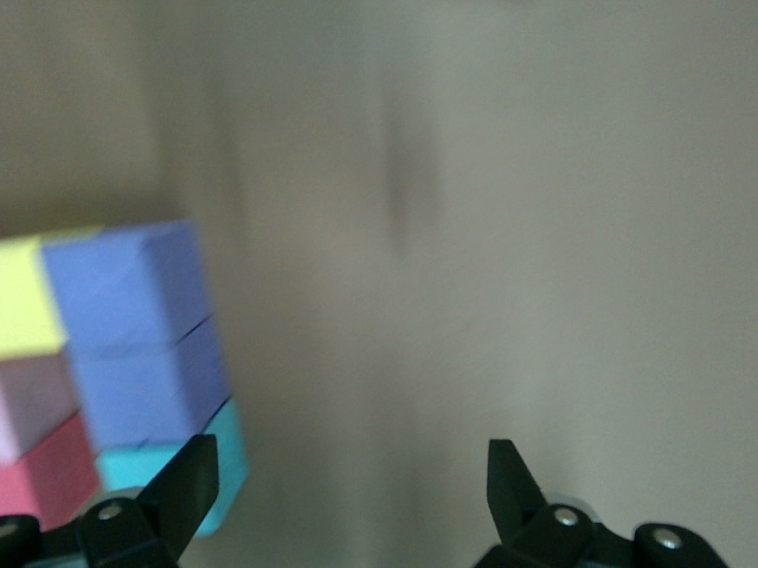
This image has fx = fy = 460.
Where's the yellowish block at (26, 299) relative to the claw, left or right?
Left
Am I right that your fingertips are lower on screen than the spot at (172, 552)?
No
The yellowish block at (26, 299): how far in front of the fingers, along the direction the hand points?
Around 0.09 m
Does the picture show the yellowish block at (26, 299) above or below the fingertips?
Above
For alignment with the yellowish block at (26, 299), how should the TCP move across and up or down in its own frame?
0.18 m to the left, then 0.05 m up
